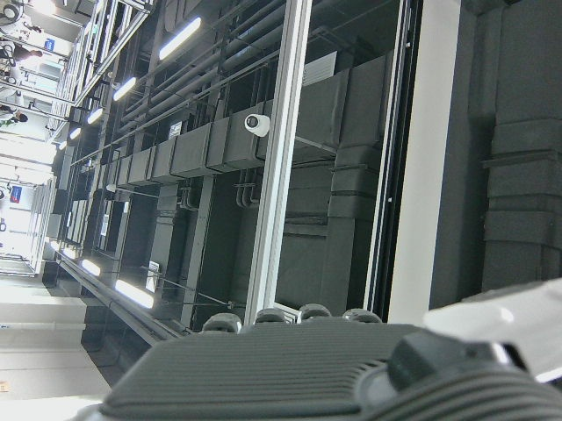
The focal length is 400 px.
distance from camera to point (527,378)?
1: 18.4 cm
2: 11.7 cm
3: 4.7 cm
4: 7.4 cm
4
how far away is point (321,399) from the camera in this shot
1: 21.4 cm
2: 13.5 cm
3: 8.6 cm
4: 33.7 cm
3
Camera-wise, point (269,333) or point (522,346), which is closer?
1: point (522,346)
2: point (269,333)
1
